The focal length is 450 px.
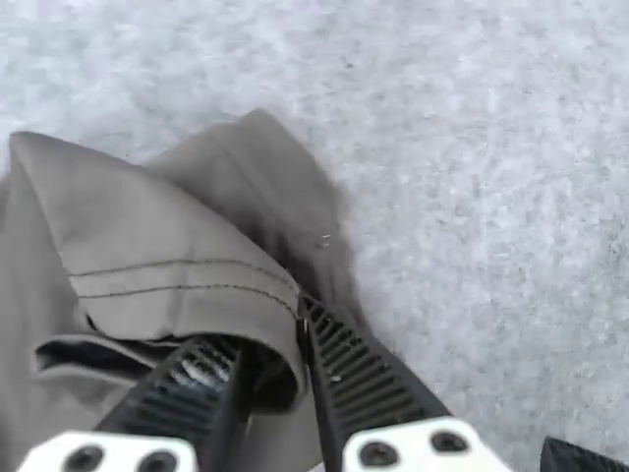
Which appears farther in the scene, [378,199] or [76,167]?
[378,199]

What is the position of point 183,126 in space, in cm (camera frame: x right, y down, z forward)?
(-4.9, -4.3, 18.4)

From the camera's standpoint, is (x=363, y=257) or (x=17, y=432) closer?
(x=17, y=432)

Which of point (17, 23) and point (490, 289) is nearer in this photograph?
point (17, 23)

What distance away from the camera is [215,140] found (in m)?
0.177

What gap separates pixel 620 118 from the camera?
238mm

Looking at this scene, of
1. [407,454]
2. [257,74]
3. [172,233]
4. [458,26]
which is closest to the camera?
[407,454]

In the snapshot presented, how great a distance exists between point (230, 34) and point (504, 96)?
0.443 ft

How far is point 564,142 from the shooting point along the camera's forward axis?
0.751 feet

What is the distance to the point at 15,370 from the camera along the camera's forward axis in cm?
15.7

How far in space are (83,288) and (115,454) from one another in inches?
2.95

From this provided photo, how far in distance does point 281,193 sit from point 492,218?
0.107 m

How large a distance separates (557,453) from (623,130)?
0.169m

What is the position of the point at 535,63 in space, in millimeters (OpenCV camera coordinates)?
(117, -85, 227)

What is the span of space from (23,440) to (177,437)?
11.8 cm

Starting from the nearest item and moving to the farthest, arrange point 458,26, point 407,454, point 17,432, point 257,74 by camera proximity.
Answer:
point 407,454 < point 17,432 < point 257,74 < point 458,26

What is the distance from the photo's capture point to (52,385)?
15.5cm

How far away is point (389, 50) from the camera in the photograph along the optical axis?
0.208 metres

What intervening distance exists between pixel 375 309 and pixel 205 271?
0.101 metres

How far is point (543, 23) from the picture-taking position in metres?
0.230

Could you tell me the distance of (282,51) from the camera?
19.6 cm

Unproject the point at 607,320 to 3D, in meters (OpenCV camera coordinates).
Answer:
(0.157, 0.045, 0.231)

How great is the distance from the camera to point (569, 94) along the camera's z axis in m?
0.231
